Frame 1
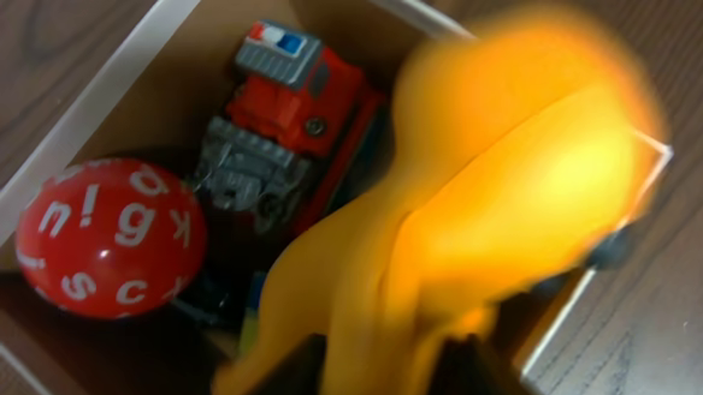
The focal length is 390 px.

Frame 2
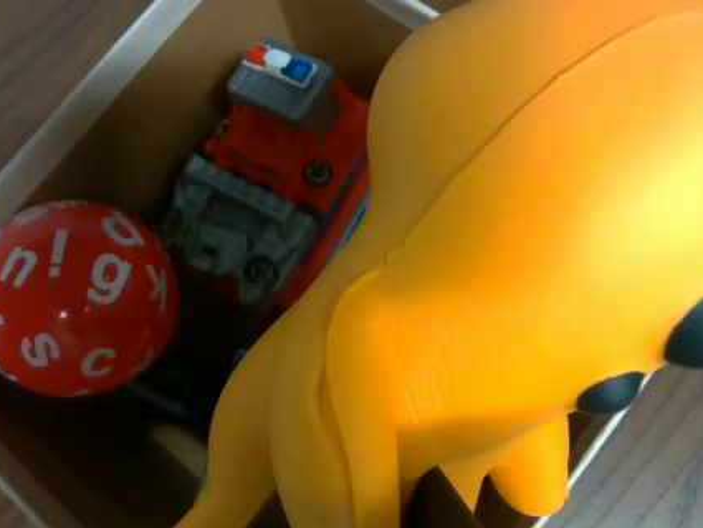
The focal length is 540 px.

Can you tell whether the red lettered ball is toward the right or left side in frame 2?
Left.
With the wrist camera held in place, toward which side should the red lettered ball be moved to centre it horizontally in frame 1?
Right.
